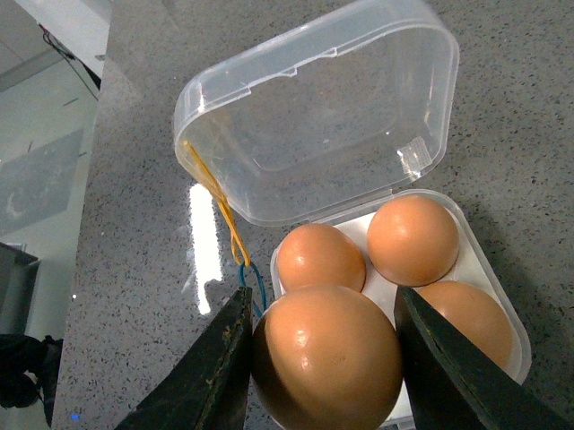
From the box at x=514, y=346, how far is the egg at x=327, y=358?
Answer:
Approximately 96 mm
Tell me the distance from the viewpoint to the egg at x=327, y=358.
Answer:
Approximately 79 mm
I want to know how far the spot at x=275, y=415 is from the spot at x=469, y=371.
Answer:
Approximately 45 mm
Quick one: depth of the spot at x=508, y=210?
Answer:
Approximately 202 mm
Please tell me the depth of the box at x=514, y=346 as seen from the camera.
Answer:
Approximately 134 mm
